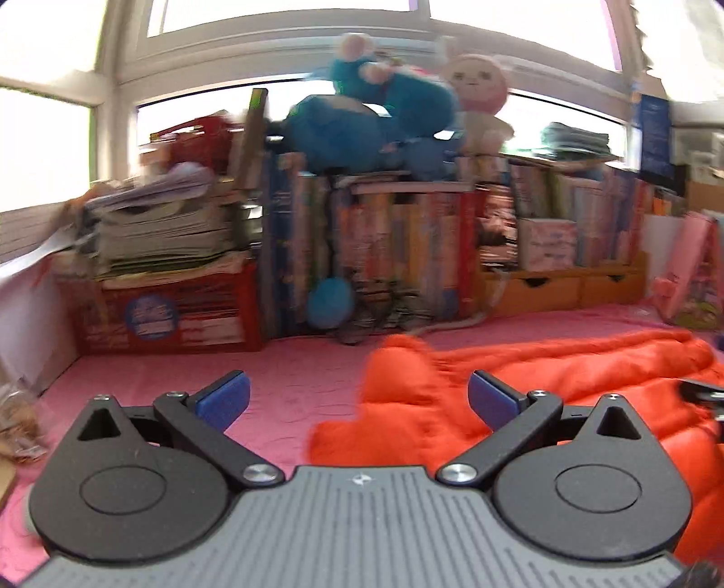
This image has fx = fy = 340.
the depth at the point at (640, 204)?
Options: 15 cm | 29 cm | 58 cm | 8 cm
58 cm
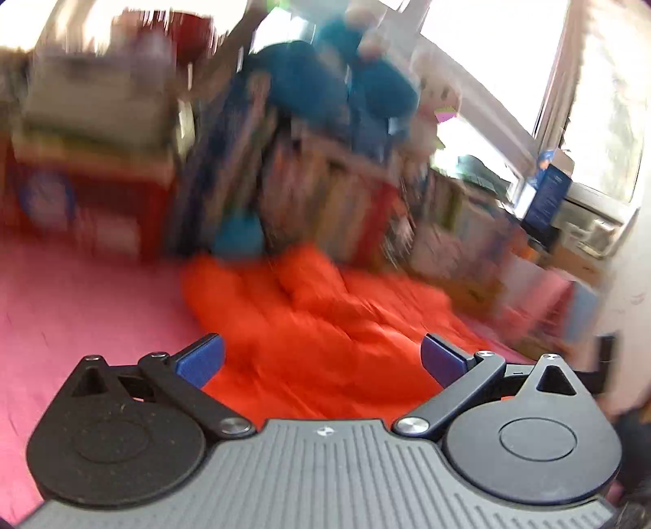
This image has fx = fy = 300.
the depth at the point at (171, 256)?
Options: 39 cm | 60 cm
39 cm
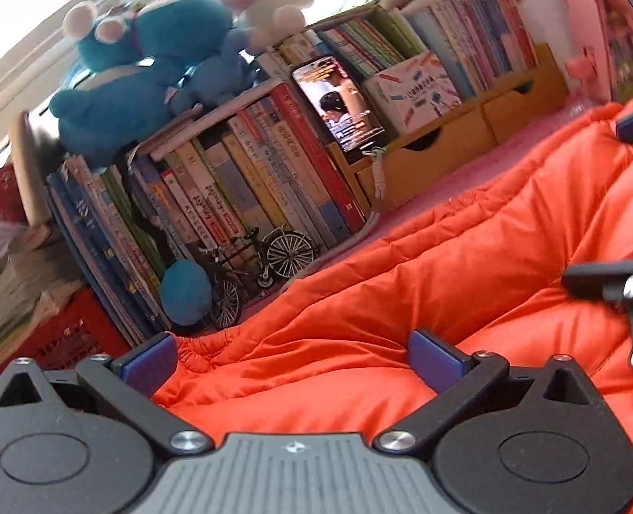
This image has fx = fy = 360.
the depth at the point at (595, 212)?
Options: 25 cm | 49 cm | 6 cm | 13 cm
13 cm
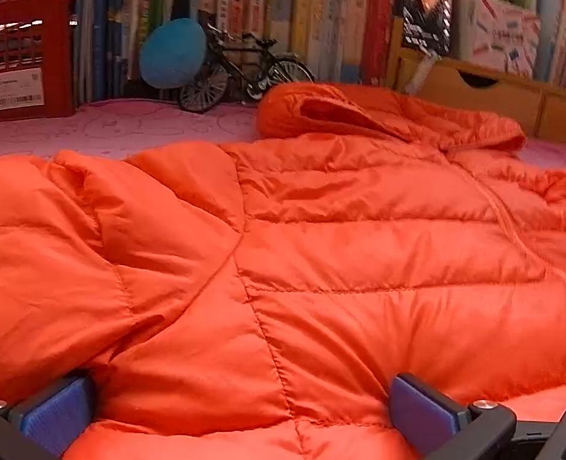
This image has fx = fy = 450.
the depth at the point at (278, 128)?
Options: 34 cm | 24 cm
34 cm
